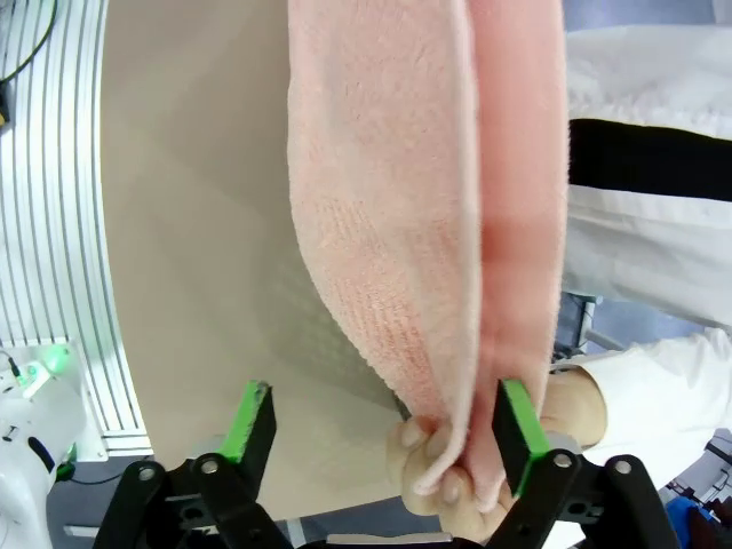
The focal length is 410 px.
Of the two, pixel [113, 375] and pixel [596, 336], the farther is pixel [596, 336].
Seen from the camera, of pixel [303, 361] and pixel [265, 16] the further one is pixel [303, 361].
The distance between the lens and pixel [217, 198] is 457 millimetres.
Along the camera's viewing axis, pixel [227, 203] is 461 millimetres out.
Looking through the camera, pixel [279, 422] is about 555 millimetres away.
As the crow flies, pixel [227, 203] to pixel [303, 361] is 229 millimetres.
